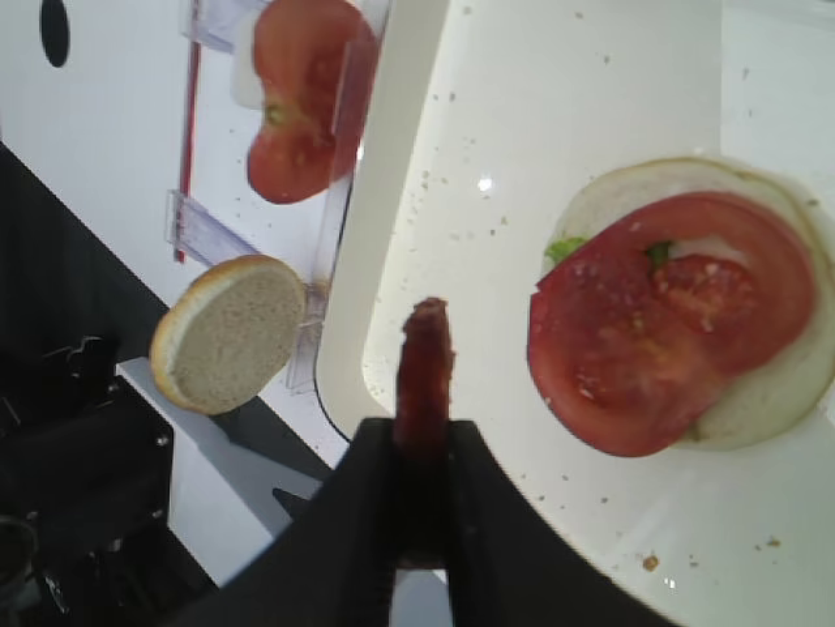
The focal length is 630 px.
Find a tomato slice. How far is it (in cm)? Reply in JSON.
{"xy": [639, 345], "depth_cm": 19.6}
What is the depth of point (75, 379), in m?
2.474
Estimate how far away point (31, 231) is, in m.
2.501
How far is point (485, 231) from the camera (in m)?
0.262
